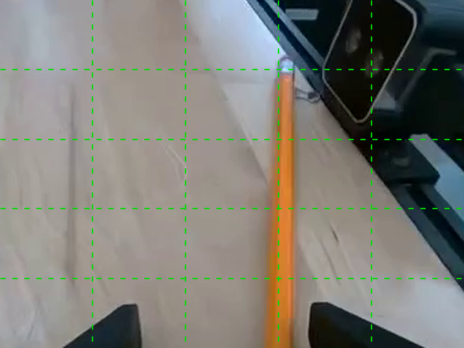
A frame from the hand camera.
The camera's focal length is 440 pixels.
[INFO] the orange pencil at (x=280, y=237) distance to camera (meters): 0.13
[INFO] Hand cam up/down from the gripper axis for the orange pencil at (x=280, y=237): up
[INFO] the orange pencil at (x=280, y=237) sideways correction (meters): 0.02 right
